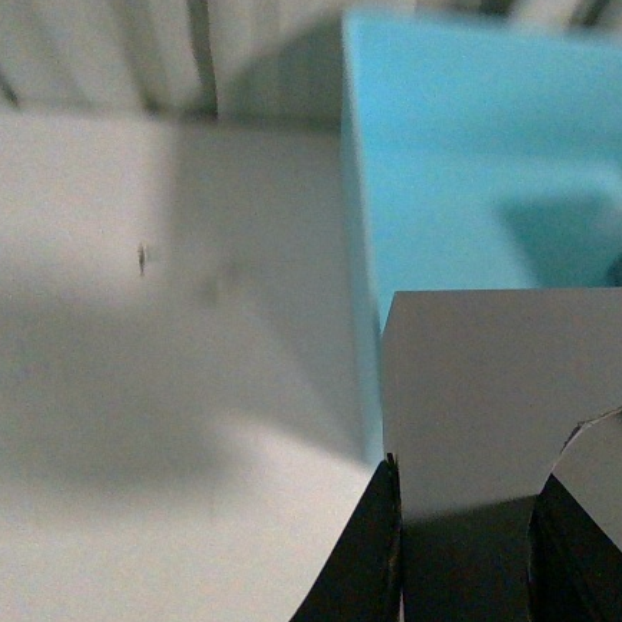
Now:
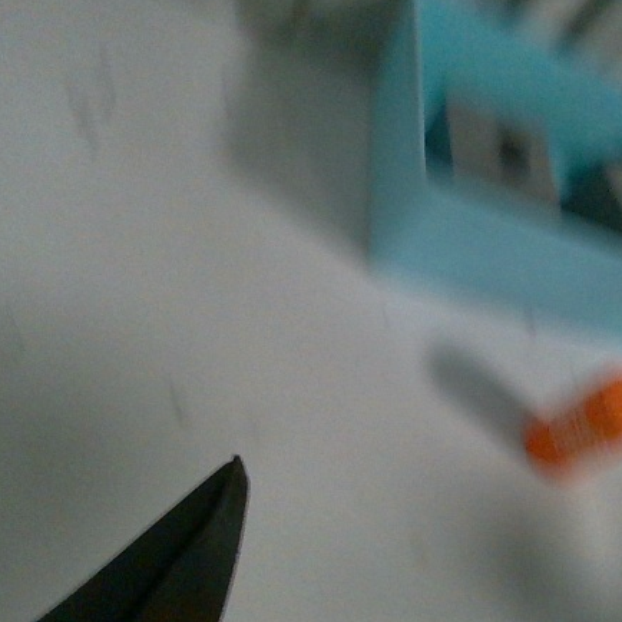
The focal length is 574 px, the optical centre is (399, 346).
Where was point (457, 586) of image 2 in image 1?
out of view
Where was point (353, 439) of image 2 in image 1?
out of view
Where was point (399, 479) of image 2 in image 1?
out of view
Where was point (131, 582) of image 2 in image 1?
on the gripper
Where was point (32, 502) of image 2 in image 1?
out of view
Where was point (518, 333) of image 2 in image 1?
hidden
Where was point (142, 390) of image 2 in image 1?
out of view
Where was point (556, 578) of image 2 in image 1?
out of view
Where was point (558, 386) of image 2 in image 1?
out of view
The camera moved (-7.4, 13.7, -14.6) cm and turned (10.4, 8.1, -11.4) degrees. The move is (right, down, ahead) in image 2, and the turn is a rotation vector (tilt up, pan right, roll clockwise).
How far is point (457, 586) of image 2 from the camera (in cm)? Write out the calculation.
Same point in image 1: out of view, so can't triangulate
Depth ≈ 33.3 cm
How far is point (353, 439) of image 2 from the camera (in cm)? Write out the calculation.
Same point in image 1: out of view, so can't triangulate
Depth ≈ 35.5 cm
